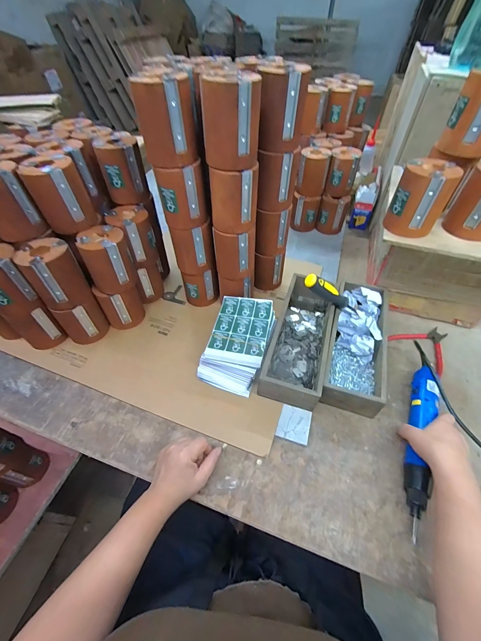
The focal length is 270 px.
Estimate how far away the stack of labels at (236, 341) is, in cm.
52.6
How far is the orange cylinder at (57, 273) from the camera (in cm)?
46.9
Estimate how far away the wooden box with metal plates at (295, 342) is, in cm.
53.4
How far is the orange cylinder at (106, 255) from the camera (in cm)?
49.9
